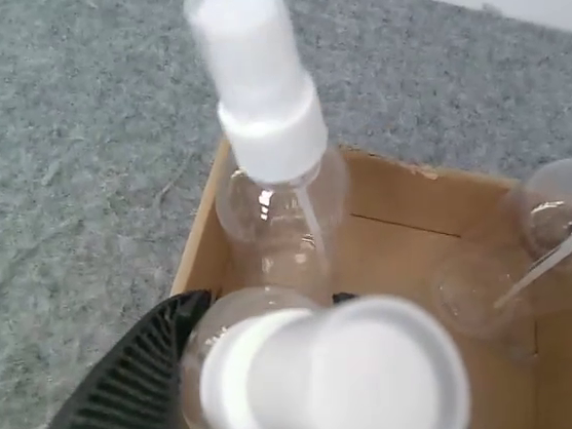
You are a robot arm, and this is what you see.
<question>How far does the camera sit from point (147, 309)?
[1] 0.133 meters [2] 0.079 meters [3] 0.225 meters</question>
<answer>[3]</answer>
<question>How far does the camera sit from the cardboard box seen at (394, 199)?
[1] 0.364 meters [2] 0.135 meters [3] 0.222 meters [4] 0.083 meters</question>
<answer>[3]</answer>
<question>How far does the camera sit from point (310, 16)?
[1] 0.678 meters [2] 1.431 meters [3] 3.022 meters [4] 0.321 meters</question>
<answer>[4]</answer>
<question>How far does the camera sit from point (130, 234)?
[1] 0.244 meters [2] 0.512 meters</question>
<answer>[1]</answer>
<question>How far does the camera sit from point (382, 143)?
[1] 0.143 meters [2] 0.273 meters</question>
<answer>[2]</answer>
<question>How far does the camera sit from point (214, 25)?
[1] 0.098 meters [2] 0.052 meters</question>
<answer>[1]</answer>
